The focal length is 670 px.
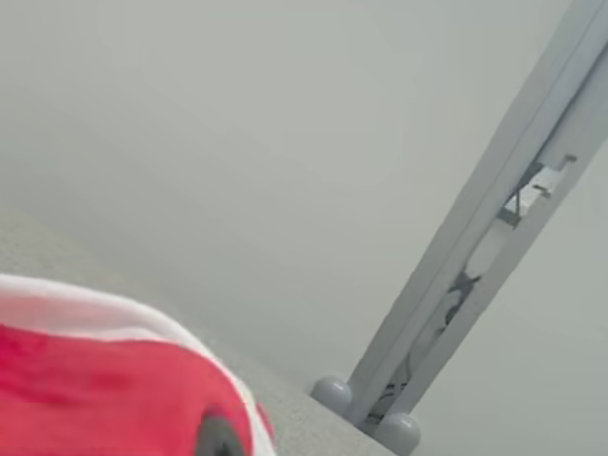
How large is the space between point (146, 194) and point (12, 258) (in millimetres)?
356

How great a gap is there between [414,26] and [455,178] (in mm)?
124

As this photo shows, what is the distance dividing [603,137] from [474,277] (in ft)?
0.46

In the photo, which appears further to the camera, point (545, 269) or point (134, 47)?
point (134, 47)

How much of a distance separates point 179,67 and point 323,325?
0.28 m

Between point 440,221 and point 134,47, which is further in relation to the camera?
point 134,47

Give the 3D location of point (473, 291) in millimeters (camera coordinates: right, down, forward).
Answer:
(145, 58, 622)

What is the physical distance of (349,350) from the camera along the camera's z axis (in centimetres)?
65.6

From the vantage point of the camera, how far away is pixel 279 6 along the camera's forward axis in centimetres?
63.5

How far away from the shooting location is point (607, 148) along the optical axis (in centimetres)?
57.6

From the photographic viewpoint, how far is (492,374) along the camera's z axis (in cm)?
62.4

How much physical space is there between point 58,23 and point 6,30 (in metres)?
0.07

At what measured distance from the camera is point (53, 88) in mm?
720

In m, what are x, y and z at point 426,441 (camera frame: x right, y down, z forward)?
(0.120, 0.206, 0.652)

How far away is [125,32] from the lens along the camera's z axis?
26.95 inches

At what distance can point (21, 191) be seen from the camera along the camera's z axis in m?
0.75

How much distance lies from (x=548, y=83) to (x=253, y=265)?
28.5 cm

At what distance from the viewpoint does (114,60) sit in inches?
27.26

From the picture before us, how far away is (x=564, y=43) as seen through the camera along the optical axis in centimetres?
57.3

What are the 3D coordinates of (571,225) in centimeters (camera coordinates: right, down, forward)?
(20.8, 0.3, 58.9)
